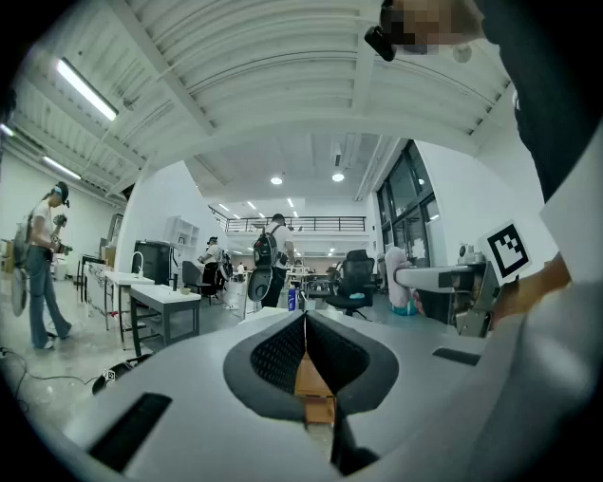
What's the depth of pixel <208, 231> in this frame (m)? 4.135 m
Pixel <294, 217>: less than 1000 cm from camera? yes
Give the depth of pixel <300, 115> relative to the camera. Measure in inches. 47.9 in
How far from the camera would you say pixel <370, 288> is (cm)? 159.9 cm
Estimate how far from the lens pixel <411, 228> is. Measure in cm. 351.5 cm
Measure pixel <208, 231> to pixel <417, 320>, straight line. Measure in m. 5.604 m
